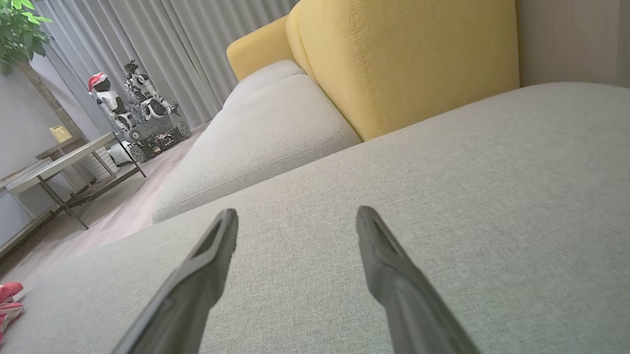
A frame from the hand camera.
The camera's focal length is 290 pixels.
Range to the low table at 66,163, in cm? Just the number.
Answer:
183
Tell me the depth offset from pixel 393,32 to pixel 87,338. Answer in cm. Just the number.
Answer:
-24
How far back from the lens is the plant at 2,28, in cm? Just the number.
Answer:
238
